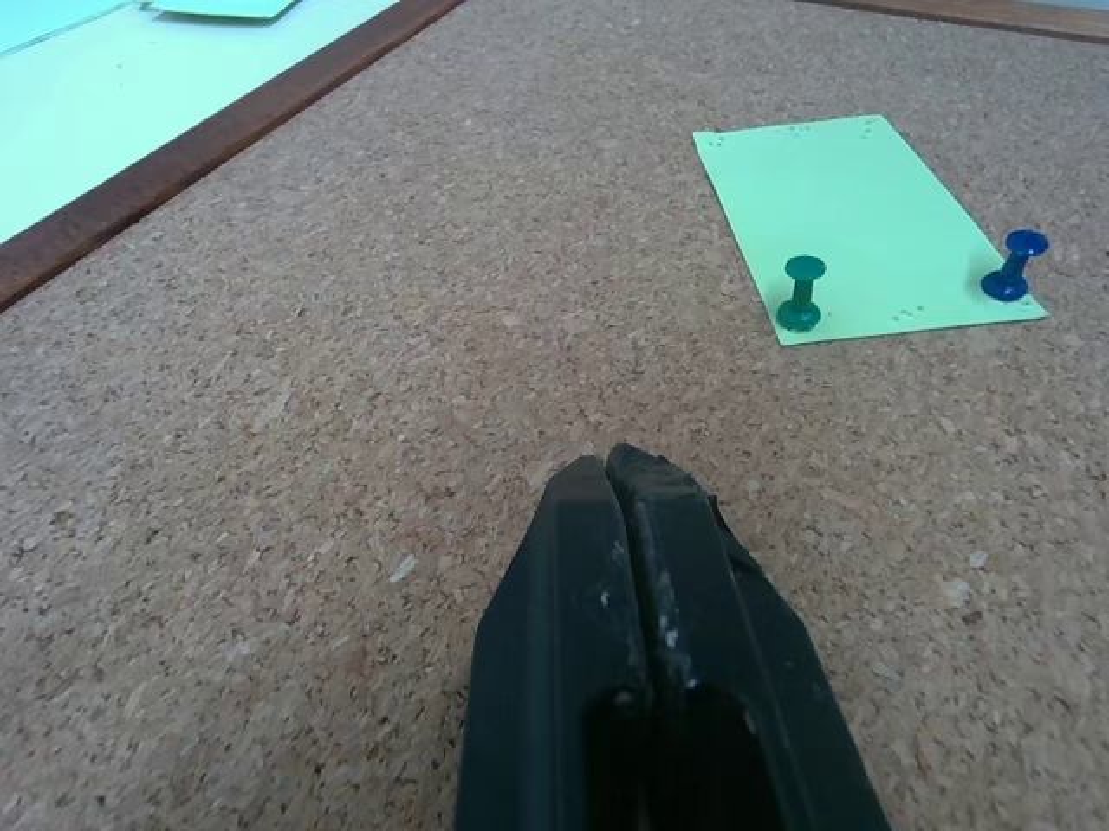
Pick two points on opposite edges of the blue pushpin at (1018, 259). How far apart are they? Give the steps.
Actual size ≈ 1.4 cm
Edges: (998, 300), (1033, 231)
Size in the image = √((1033 − 998)² + (300 − 231)²) = 77 px
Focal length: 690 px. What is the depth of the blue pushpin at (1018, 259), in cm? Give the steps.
Depth = focal length × actual size ÷ size in the image = 690 × 1.4 ÷ 77 = 12.5 cm
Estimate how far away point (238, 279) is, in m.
0.144
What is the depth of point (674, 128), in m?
0.176
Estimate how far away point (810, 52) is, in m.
0.201
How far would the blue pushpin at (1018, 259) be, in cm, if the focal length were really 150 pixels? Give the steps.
Depth = focal length × actual size ÷ size in the image = 150 × 1.4 ÷ 77 = 2.7 cm
